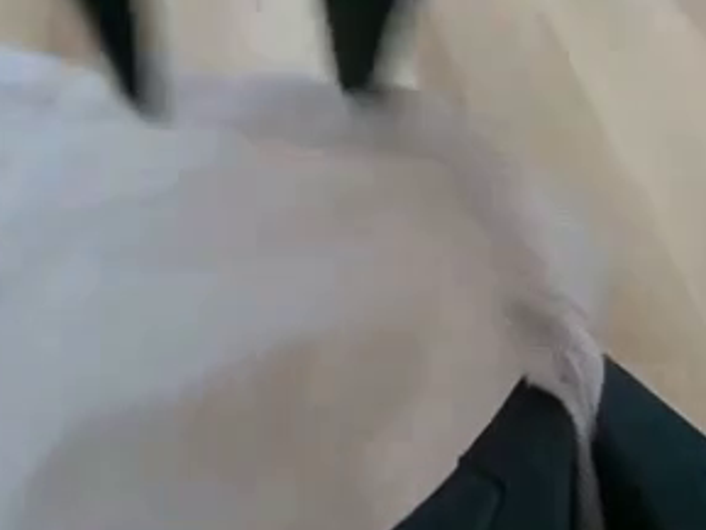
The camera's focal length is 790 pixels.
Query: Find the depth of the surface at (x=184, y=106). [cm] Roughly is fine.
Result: 22 cm
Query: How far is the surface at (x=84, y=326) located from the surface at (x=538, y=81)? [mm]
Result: 130 mm
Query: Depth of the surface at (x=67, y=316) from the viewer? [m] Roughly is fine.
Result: 0.18 m
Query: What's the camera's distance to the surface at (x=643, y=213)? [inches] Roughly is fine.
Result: 7 in
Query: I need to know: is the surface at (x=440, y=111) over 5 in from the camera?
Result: yes
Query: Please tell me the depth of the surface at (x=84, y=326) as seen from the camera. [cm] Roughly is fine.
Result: 18 cm
